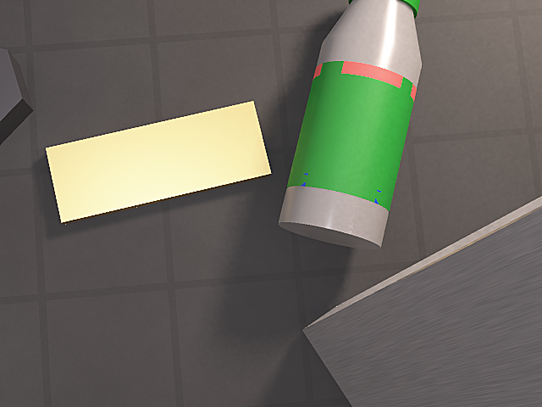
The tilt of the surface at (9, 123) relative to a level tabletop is 90 degrees.
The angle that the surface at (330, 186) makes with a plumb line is 75 degrees.
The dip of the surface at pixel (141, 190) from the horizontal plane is 0 degrees.
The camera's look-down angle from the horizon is 81 degrees.
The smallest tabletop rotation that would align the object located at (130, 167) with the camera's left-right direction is 14 degrees.
